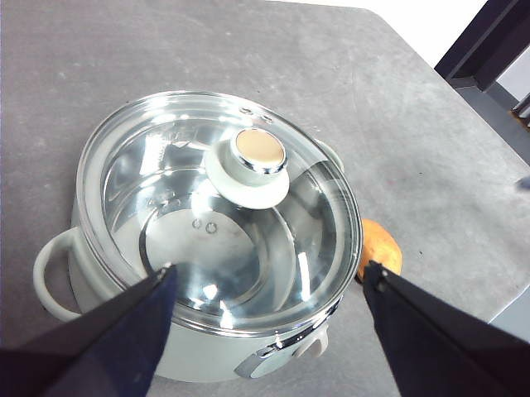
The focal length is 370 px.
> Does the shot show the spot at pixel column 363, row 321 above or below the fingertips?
below
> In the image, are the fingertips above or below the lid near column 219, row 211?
below
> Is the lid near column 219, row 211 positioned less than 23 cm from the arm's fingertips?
no
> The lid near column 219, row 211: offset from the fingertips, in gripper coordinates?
left by 5.9 cm, down by 9.3 cm, forward by 28.5 cm
